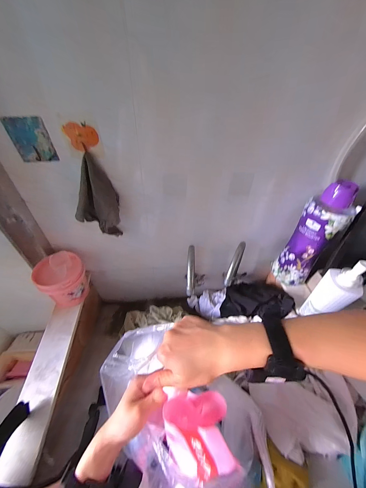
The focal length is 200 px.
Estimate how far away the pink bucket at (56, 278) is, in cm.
57.7
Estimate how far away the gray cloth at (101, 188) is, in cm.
48.5
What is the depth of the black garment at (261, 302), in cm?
69.1
